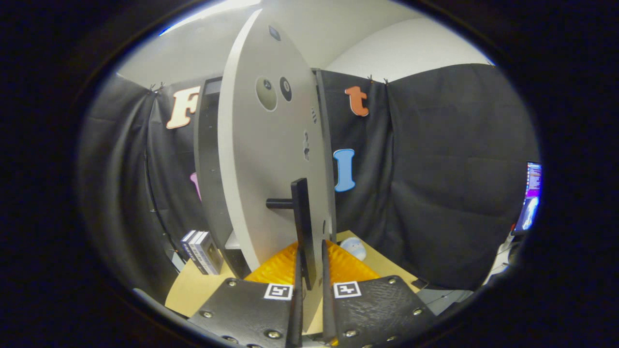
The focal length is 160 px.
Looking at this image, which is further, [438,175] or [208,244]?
[438,175]

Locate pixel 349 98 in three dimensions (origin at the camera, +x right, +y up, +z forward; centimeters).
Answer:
(27.9, 71.0, 103.5)

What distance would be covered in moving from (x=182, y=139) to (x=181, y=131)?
0.064m

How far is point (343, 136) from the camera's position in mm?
1061

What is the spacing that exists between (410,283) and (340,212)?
777 mm

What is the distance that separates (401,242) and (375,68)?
209.0 centimetres

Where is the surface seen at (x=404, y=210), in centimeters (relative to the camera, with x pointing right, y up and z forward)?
(75.6, -28.7, 113.9)

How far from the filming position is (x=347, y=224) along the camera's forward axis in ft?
3.870

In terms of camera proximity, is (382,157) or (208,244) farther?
(382,157)

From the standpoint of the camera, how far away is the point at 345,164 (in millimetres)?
1096

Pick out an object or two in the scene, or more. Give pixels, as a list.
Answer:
- tan table (191,290)
- lit screen (530,198)
- grey cabinet door (271,159)
- black bar handle (302,217)
- orange ribbed mat (280,266)

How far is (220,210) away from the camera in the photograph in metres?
0.468

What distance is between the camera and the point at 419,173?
100.1cm

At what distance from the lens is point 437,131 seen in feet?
2.611

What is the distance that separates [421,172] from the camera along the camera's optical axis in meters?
0.981

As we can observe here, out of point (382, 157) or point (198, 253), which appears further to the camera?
point (382, 157)

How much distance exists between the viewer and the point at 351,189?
116.2cm

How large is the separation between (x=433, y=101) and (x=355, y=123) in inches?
26.33
